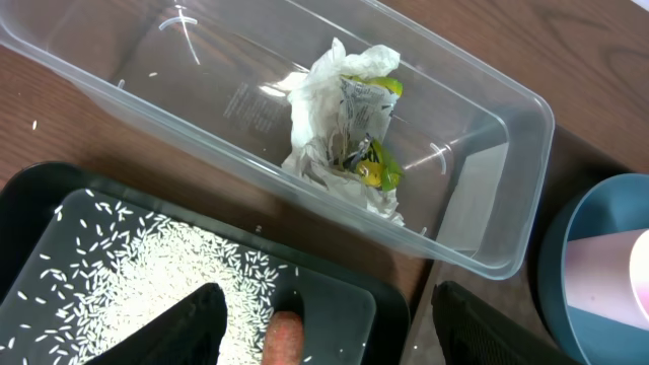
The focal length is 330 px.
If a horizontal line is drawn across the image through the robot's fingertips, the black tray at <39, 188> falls above it.
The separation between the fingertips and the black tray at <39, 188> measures 222 mm.
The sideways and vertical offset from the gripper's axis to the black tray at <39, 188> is 187 mm left and 24 mm down.
